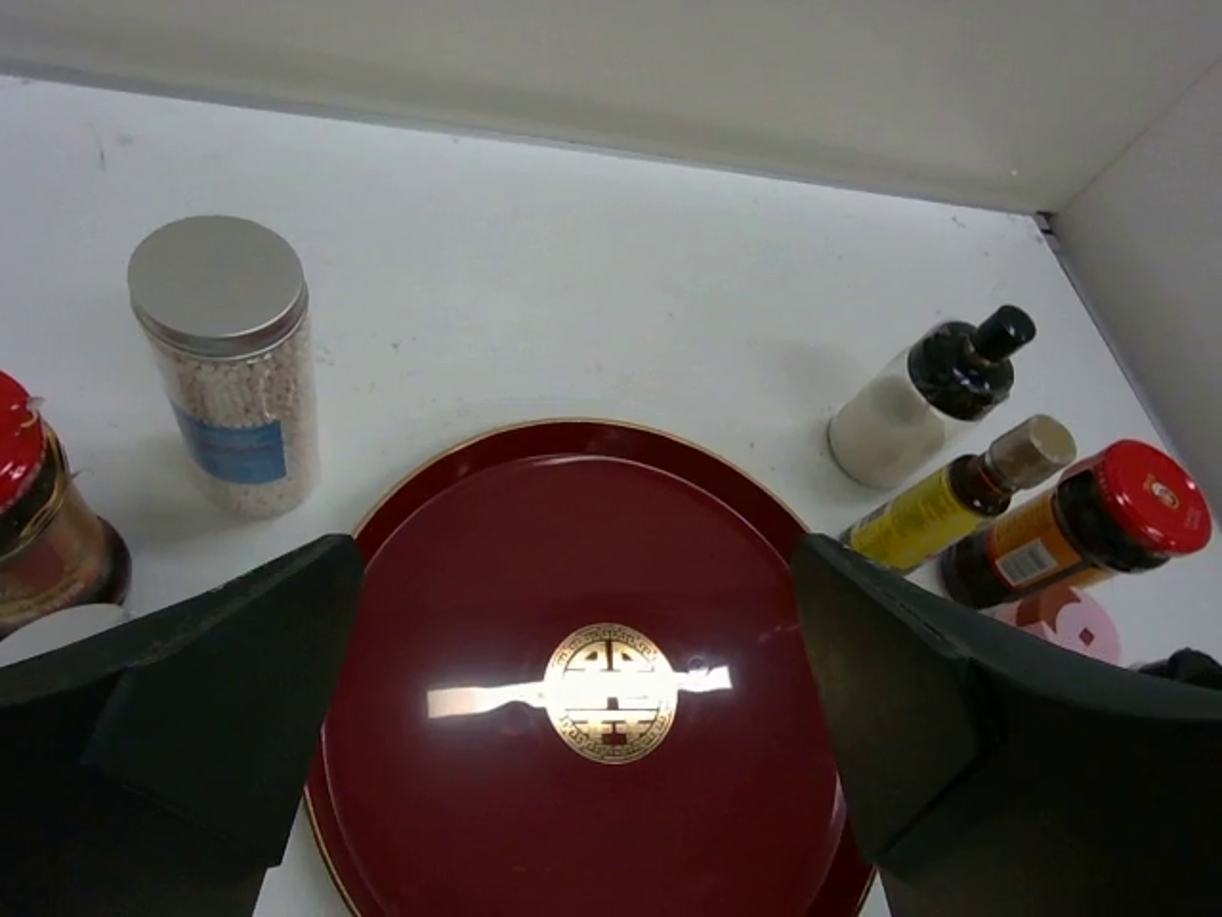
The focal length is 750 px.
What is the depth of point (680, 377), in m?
0.504
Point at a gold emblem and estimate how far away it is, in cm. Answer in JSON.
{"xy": [608, 682], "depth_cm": 38.5}
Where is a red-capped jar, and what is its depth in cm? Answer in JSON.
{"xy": [1127, 511], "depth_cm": 36.9}
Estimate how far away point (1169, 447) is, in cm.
64.6
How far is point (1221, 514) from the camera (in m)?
0.618
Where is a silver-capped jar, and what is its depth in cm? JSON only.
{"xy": [214, 281], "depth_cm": 26.4}
